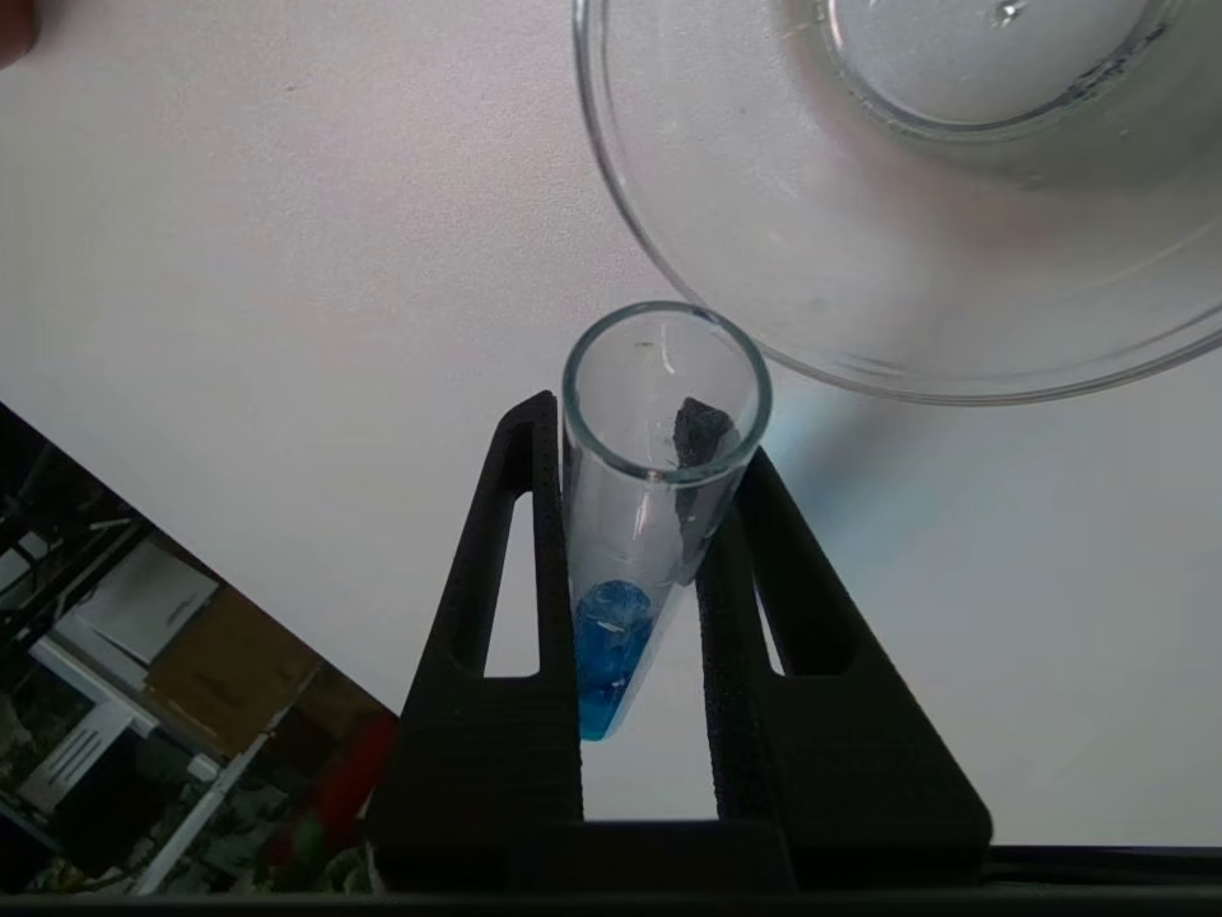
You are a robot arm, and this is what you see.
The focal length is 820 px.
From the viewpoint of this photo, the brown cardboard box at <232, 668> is 230.6 cm away.
